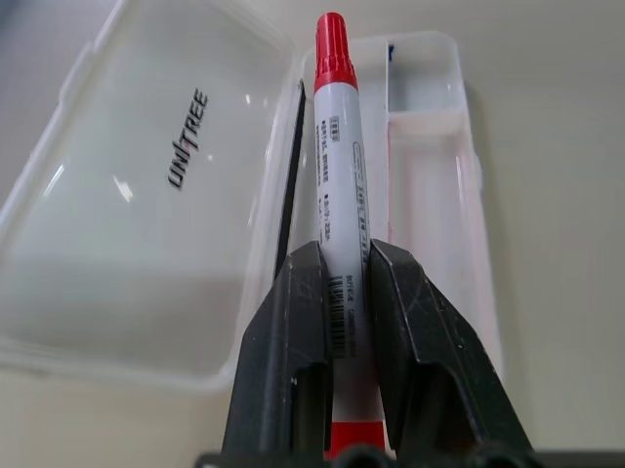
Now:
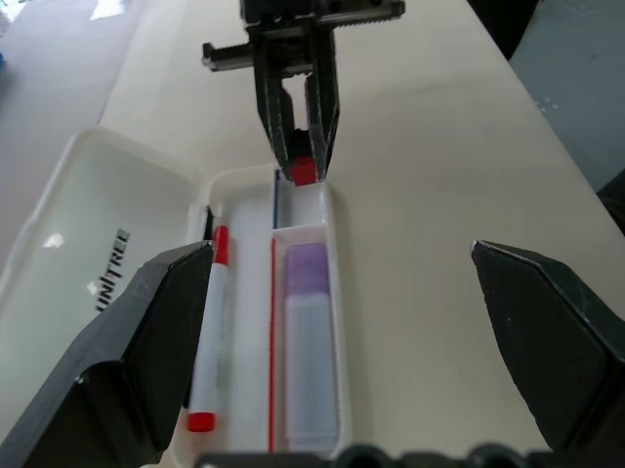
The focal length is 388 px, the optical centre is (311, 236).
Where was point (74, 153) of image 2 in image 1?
out of view
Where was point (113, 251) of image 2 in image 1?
[189, 114]
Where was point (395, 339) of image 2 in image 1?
[560, 263]
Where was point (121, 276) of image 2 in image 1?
[198, 149]
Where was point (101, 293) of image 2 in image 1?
[174, 163]
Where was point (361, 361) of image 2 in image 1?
[512, 286]
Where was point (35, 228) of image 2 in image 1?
[96, 61]
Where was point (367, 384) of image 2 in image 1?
[522, 316]
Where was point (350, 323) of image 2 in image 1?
[493, 237]
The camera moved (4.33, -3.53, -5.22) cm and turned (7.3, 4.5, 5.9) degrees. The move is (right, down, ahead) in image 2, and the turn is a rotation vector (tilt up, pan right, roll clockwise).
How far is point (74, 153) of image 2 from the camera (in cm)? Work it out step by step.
Same point in image 1: out of view, so can't triangulate
Estimated depth ≈ 23.2 cm
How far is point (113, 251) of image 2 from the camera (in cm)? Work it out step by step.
Same point in image 1: (189, 114)
Lens distortion: small
Without the rotation = (189, 114) rotated by (-7.3, -4.5, -5.9) degrees = (149, 178)
Parallax in y = 178 - 251 = -73 px
Pixels from centre = 178 - 236 = -58 px
Depth = (focal length · move down - pixels from centre · move ahead) / parallax = (388 · (-3.53) - (-58) · (-5.22)) / (-73) = (-1369.64 - 302.76) / (-73) = -1672.4 / (-73) = 22.9 cm
